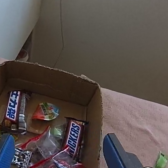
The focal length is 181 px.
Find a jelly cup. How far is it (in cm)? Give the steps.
Location: (46, 111)
Edges: (34, 111), (58, 112)
Apparent size = sqrt((58 - 34)**2 + (112 - 111)**2) = 24 px
True size ~ 3.8 cm
Depth = focal length * true size / apparent size = 181 * 3.8 / 24 = 28.7 cm
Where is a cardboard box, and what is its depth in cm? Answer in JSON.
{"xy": [93, 129], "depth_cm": 25.8}
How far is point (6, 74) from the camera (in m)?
0.302
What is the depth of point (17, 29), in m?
0.485
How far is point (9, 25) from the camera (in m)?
0.418
